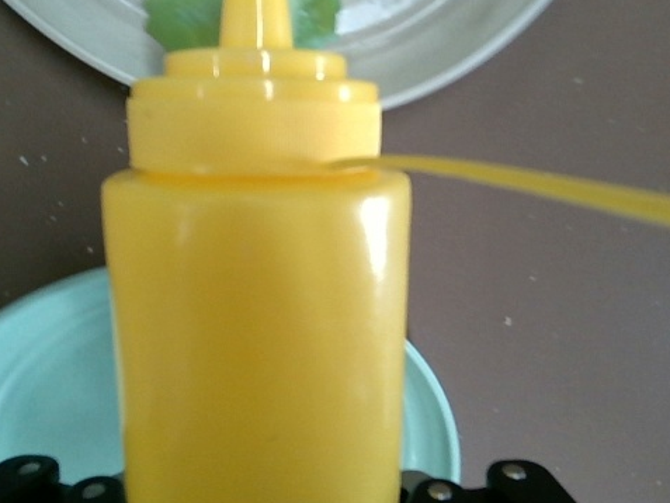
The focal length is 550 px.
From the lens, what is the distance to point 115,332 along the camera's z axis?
8.1cm

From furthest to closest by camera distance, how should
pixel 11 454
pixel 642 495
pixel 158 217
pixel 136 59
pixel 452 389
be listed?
pixel 642 495 > pixel 452 389 > pixel 11 454 > pixel 136 59 > pixel 158 217

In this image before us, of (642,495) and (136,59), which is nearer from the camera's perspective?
(136,59)

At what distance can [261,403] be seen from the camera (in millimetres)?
73

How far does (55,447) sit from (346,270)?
17.6 centimetres

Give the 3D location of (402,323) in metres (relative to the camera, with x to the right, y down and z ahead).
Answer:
(0.012, 0.013, 0.097)

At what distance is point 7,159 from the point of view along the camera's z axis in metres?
0.167

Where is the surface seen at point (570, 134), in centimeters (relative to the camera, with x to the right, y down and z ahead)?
(9.0, -4.5, 20.7)

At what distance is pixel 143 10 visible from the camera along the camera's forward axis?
0.148 m

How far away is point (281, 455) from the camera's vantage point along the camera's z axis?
76 millimetres

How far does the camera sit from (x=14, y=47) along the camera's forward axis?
0.517ft

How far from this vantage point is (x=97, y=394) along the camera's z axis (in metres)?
0.193

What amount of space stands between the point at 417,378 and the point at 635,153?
0.124 metres

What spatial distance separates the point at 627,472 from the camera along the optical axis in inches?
10.87

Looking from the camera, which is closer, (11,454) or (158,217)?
(158,217)

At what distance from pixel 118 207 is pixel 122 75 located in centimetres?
8.7

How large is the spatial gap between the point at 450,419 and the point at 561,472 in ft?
0.330

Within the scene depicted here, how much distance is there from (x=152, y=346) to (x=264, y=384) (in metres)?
0.016

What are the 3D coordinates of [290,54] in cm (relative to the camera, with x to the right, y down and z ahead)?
(-0.7, -3.0, 8.1)

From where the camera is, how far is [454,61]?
164 mm

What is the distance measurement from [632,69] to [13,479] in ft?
0.747

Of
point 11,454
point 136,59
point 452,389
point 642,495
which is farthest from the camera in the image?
point 642,495
